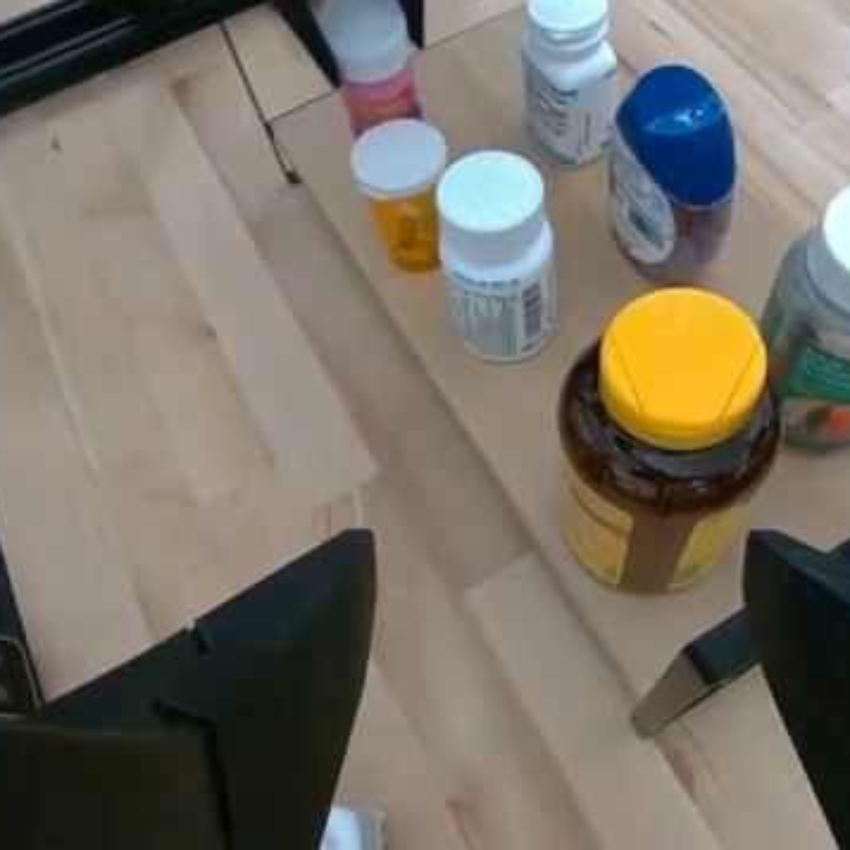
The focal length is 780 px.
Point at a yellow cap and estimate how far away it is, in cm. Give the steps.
Position in the image: (684, 351)
Endpoints: (601, 369), (765, 369)
Span in pixels = 765 - 601 = 164 px
Physical span ~ 4.6 cm
Distance = focal length * physical span / span in pixels = 780 * 4.6 / 164 = 21.9 cm
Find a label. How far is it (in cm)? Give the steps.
Position in the image: (498, 310)
Endpoints: (454, 317), (553, 310)
Span in pixels = sqrt((553 - 454)**2 + (317 - 310)**2) = 99 px
Physical span ~ 4.6 cm
Distance = focal length * physical span / span in pixels = 780 * 4.6 / 99 = 36.2 cm
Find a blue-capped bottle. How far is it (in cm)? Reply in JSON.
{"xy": [675, 134], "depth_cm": 31.9}
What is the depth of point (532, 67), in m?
0.395
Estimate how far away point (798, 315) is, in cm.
28.2
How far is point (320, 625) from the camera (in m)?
0.081
